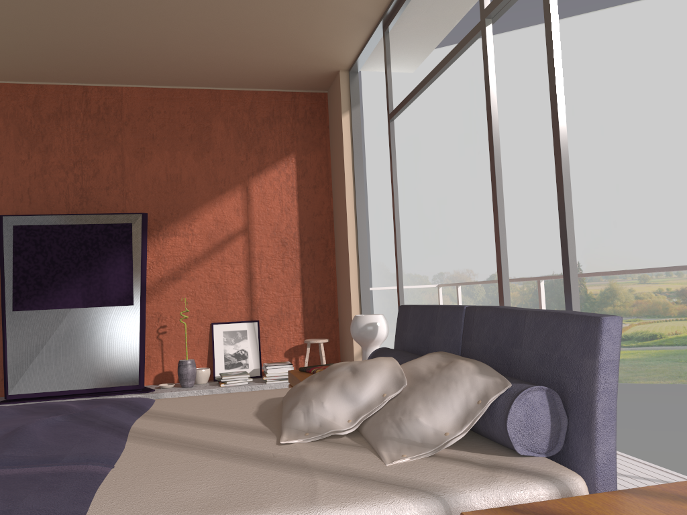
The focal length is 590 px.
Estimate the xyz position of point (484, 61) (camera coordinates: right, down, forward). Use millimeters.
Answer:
(711, -993, 3010)

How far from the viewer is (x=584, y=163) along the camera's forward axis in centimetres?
2048

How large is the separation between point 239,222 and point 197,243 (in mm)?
458

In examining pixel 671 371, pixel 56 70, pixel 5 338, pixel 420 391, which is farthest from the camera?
pixel 671 371

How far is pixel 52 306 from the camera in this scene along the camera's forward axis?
5.05 m

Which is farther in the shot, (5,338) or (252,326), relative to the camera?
(252,326)

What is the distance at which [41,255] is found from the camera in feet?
16.7

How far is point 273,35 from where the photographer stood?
15.9 feet

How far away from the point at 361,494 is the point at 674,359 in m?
20.8

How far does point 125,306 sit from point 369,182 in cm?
1943

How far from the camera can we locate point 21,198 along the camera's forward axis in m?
5.47

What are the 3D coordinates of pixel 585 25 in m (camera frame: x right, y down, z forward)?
(8.39, -8.06, 20.63)

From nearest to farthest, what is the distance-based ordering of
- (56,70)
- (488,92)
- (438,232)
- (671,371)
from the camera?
1. (488,92)
2. (56,70)
3. (671,371)
4. (438,232)

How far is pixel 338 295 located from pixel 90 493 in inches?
182

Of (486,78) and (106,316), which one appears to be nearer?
(486,78)

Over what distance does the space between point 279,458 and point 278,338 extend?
4241 mm

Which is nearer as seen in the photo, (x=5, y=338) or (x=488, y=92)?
(x=488, y=92)

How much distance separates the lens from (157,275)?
5692 mm

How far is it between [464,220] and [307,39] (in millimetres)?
18002

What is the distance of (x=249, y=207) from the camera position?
5937mm

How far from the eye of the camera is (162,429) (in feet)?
7.11

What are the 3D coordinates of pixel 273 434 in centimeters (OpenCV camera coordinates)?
(-23, 59, 199)

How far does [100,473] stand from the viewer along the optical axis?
161 cm
